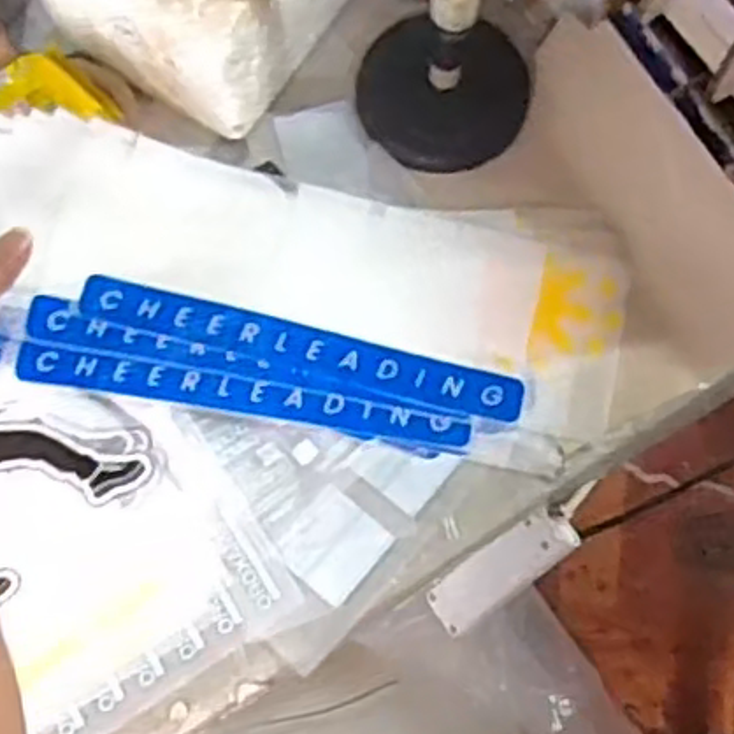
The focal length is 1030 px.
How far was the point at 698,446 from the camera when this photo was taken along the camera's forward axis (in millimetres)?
1369

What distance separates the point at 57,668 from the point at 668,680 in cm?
96.5

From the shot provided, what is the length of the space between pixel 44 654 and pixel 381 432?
22.0cm

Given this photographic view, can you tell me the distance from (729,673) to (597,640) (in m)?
0.169

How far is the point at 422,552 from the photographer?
22.43 inches

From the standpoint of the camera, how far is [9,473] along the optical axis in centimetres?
57.8

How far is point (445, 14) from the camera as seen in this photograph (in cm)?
55.9

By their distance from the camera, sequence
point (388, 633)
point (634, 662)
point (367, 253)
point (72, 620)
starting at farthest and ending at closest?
point (634, 662)
point (388, 633)
point (367, 253)
point (72, 620)

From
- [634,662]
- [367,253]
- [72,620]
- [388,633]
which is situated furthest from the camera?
[634,662]

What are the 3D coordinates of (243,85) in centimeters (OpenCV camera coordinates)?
(-7.2, -16.3, 59.1)

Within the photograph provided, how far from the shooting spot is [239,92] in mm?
592

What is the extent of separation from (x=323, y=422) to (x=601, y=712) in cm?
41.5

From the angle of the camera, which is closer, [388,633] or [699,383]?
[699,383]

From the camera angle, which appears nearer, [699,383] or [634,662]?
[699,383]

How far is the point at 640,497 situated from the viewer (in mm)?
1405

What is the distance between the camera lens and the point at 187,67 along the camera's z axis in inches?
23.00

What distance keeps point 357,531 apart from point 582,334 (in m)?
0.175

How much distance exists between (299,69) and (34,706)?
414 mm

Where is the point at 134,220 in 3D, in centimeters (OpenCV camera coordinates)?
(-13.9, -8.8, 61.1)

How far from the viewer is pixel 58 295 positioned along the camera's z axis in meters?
0.605

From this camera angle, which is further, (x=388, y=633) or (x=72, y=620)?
(x=388, y=633)

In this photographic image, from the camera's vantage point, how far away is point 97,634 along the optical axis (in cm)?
55.7

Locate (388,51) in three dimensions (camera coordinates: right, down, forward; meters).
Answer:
(0.013, -0.195, 0.634)
